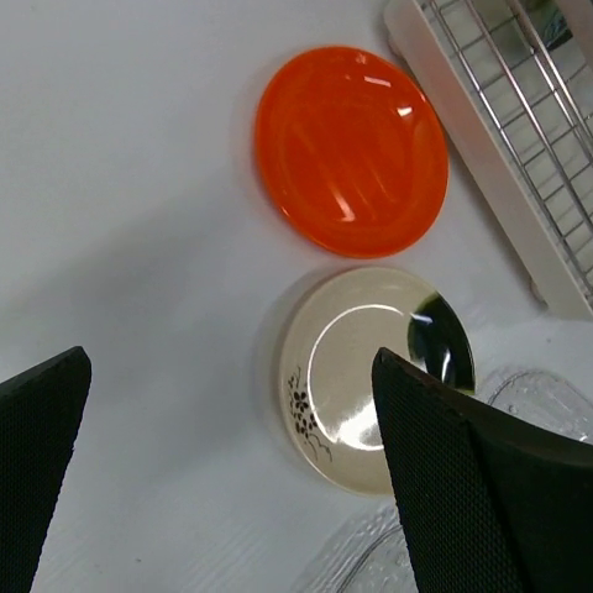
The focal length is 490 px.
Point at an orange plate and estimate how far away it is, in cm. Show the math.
Position in the image: (352, 151)
Edge pixels: (352, 48), (352, 256)
Size in pixels = 256 − 48 = 208 px
Actual size ≈ 14.8 cm
Distance from the camera = focal length × actual size ÷ size in pixels = 490 × 14.8 ÷ 208 = 34.9 cm
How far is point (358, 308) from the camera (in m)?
0.337
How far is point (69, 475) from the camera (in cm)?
26.8
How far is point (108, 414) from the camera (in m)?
0.278
